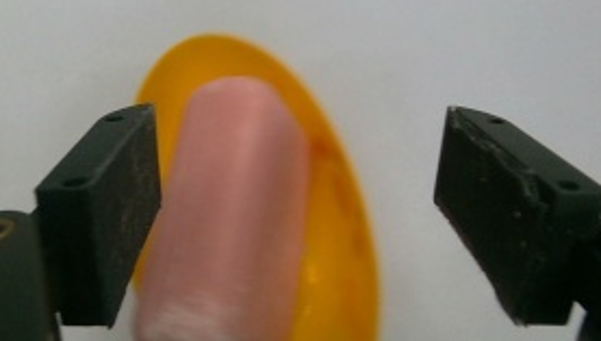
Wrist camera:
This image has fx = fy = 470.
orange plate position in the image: (341, 257)
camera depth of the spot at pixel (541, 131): 223 millimetres
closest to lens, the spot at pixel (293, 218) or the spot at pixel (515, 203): The spot at pixel (515, 203)
